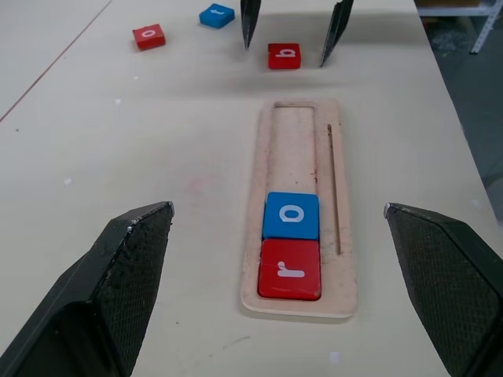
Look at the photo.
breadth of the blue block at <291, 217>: 0.031 m
